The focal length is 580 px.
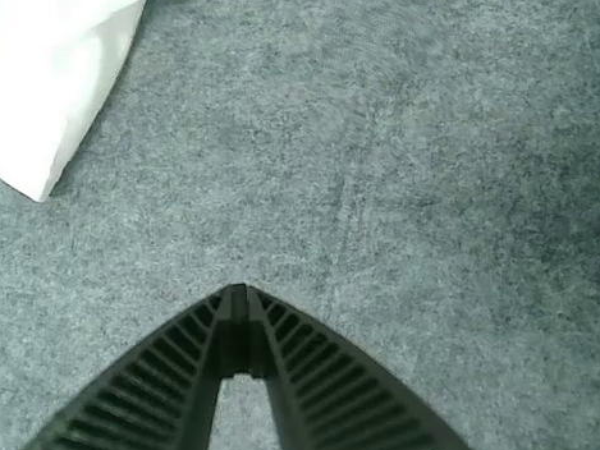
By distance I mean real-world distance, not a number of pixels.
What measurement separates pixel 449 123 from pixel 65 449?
0.247 m

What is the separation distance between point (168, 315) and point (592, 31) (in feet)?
0.839

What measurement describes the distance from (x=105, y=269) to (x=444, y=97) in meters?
0.199

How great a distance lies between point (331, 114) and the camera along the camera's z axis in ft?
0.985

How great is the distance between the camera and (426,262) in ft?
0.928

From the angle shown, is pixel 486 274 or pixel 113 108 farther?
pixel 113 108

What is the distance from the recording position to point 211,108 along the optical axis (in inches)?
12.31

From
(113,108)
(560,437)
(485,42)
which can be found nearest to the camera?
(560,437)

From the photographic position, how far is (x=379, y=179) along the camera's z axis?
29.2 centimetres

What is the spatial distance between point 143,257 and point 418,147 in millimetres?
155

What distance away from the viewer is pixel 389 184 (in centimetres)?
29.1

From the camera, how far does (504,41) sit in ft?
0.954

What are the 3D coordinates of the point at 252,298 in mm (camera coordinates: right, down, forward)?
(-11, 17, 130)

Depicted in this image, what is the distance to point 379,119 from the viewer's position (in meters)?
0.296

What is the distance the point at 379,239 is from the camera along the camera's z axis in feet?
0.944

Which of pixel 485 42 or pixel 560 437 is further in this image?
pixel 485 42

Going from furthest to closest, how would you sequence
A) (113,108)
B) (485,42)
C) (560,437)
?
(113,108)
(485,42)
(560,437)

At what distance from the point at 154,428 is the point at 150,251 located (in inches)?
8.92

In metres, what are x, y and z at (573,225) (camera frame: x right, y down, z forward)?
(0.127, 0.000, 0.274)

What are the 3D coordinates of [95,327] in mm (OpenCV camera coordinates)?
(-109, 55, 307)

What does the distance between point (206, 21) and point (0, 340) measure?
8.28 inches

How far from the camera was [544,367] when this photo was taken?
269 millimetres

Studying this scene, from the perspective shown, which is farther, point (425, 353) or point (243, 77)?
point (243, 77)
